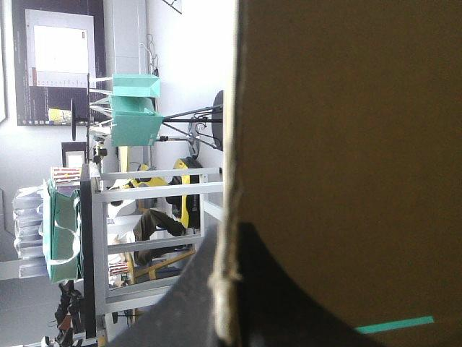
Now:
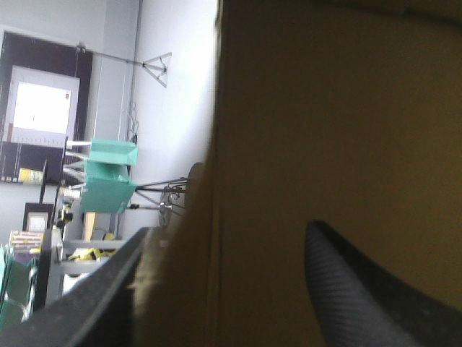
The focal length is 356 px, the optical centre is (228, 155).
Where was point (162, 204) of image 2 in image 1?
[190, 134]
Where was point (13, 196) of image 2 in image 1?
[48, 137]
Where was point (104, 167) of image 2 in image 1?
[129, 101]
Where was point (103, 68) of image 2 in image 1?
[115, 1]
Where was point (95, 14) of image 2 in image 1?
out of view
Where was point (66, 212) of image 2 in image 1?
[100, 148]
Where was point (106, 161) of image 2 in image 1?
[130, 95]
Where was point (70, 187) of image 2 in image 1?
[100, 124]
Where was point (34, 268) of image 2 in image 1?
[77, 198]
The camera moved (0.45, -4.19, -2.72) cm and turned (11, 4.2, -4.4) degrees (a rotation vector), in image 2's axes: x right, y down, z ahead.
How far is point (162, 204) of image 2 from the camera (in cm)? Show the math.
Match in image 1: (190, 134)
Lens distortion: small
With the camera's turn undone = (190, 134) rotated by (-11, -4.2, 4.4) degrees = (162, 199)
Parallax in y = 199 − 204 = -5 px, too small to triangulate
Estimated depth ≈ 315.7 cm
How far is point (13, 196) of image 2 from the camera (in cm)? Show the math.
Match in image 1: (48, 137)
Lens distortion: small
With the camera's turn undone = (48, 137) rotated by (-11, -4.2, 4.4) degrees = (12, 191)
Parallax in y = 191 − 196 = -5 px, too small to triangulate
Estimated depth ≈ 448.9 cm
